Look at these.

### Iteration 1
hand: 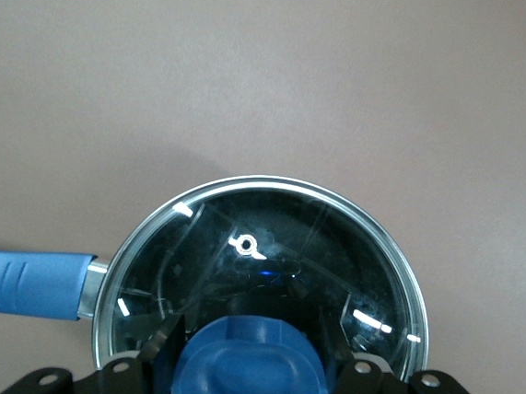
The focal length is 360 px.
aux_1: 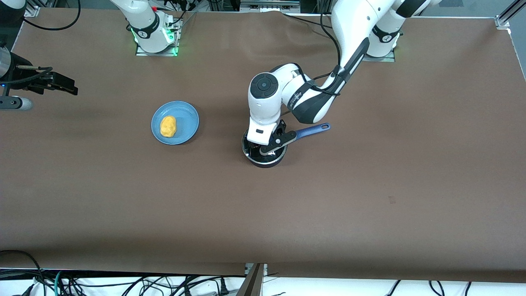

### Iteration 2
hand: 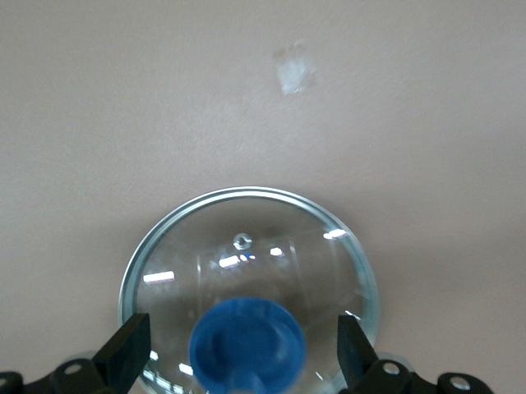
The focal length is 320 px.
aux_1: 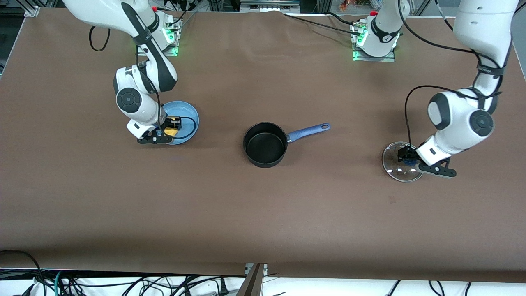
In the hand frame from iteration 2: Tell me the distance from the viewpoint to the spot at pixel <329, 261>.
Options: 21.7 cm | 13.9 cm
21.7 cm
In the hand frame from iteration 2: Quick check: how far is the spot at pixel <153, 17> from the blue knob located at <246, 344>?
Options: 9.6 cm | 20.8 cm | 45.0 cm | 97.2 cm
20.8 cm
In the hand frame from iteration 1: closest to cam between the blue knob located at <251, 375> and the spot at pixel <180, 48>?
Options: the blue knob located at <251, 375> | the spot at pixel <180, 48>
the blue knob located at <251, 375>
